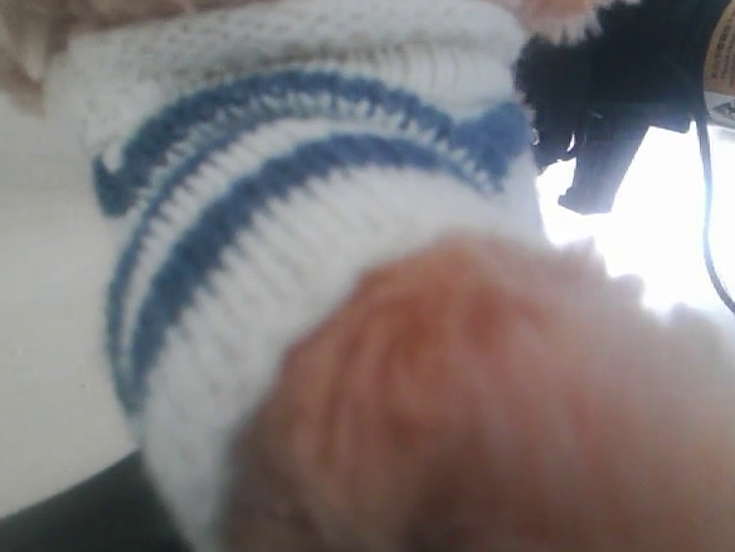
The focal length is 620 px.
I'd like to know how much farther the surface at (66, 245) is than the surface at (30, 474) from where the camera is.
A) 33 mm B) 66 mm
A
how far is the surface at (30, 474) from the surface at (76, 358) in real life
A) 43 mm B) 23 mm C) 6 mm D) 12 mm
A
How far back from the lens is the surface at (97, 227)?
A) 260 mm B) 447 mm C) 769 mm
A
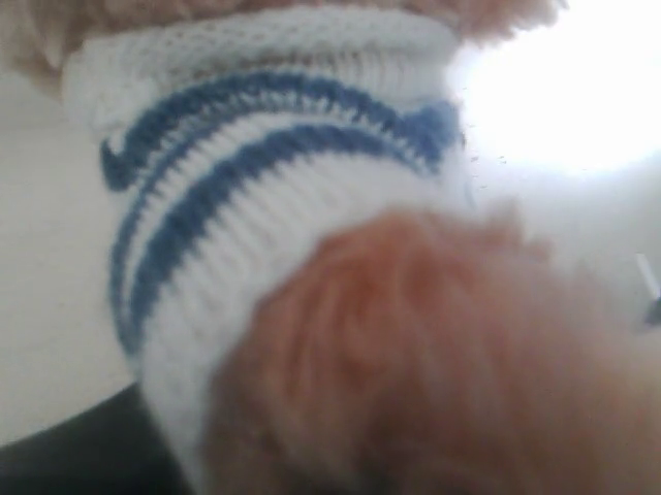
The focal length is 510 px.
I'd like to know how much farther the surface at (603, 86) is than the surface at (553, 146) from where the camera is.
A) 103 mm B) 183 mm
A
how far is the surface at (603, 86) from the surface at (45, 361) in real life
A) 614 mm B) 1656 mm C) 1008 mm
A
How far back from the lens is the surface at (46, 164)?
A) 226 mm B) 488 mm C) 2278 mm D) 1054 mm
A
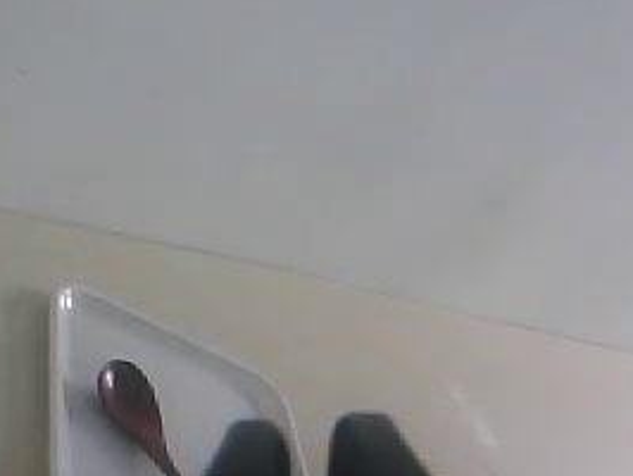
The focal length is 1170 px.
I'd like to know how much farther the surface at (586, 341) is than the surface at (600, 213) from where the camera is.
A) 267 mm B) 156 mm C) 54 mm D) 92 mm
A
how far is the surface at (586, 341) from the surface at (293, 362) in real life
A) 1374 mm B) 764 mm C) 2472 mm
B
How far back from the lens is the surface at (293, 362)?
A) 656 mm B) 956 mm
B
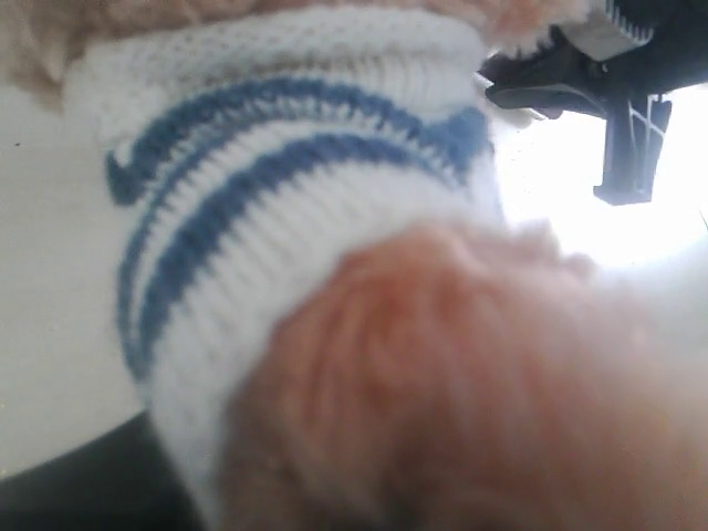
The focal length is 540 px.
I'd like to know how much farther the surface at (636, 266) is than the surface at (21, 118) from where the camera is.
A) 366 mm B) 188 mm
A
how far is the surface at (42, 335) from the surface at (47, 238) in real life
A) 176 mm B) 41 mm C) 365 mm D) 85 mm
B
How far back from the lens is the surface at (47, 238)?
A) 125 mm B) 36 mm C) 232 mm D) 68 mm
C
